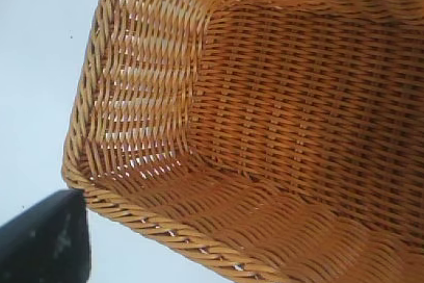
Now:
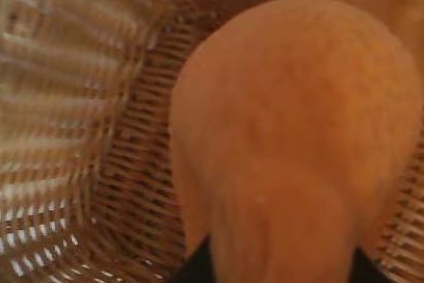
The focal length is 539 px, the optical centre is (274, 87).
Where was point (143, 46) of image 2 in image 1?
[201, 32]
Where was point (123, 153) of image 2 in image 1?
[199, 104]
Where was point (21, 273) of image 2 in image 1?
[145, 177]
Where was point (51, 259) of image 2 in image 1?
[164, 172]
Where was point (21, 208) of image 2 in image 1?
[143, 143]
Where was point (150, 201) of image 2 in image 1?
[218, 130]
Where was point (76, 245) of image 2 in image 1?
[179, 165]
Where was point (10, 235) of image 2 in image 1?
[138, 158]
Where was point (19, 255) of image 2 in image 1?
[144, 169]
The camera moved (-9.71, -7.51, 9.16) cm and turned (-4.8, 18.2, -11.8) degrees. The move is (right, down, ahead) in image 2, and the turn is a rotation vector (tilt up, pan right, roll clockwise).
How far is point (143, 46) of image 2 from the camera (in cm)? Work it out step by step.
In image 1: (201, 32)
Lens distortion: small
Without the rotation = (201, 32) rotated by (4.8, -18.2, 11.8) degrees = (31, -56)
Parallax in x = 31 - 143 = -112 px
Pixels from centre = 31 - 274 = -243 px
Depth = (focal length · move right - pixels from centre · move ahead) / parallax = (539 · (-9.71) - (-243) · 9.16) / (-112) = (-5233.69 - (-2225.88)) / (-112) = -3007.81 / (-112) = 26.9 cm
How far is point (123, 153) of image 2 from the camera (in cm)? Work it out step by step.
In image 1: (199, 104)
Lens distortion: small
Without the rotation = (199, 104) rotated by (4.8, -18.2, 11.8) degrees = (13, 22)
Parallax in y = 22 - 153 = -131 px
Pixels from centre = 22 - 87 = -65 px
Depth = (focal length · move down - pixels from centre · move ahead) / parallax = (539 · (-7.51) - (-65) · 9.16) / (-131) = (-4047.89 - (-595.4)) / (-131) = -3452.49 / (-131) = 26.4 cm
